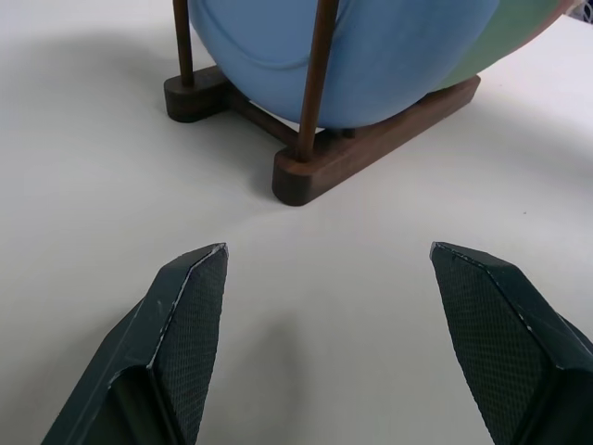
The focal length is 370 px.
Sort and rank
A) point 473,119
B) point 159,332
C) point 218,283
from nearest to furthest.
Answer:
point 159,332
point 218,283
point 473,119

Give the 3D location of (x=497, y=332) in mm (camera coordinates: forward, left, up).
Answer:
(71, -39, -21)

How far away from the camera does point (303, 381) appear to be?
0.117 m

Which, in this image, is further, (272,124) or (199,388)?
(272,124)

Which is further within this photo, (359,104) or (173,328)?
(359,104)

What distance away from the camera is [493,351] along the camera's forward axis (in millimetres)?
73

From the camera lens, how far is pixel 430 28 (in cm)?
12.0

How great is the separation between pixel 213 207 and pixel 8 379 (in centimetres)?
9.4

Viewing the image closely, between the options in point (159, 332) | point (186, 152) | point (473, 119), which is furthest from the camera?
point (473, 119)

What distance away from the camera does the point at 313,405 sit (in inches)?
4.40

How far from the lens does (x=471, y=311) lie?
82 mm

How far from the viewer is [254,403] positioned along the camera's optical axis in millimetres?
109

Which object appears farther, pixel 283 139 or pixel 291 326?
pixel 283 139

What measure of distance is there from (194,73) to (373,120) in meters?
0.117

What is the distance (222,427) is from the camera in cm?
10.2

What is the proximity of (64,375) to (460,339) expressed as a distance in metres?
0.112

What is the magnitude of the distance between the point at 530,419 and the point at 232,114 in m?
0.208

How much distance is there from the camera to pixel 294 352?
0.123 metres

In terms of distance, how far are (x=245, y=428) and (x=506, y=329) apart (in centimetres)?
7.5

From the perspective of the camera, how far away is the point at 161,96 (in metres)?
0.226

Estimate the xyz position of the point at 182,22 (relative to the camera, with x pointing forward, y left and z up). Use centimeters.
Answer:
(18.5, 5.9, 10.4)

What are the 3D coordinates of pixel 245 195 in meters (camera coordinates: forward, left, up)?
(0.176, 0.025, 0.014)

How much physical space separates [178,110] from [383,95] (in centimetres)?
11.9
